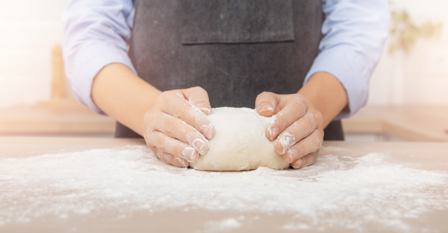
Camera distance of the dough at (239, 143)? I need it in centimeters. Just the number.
72.5
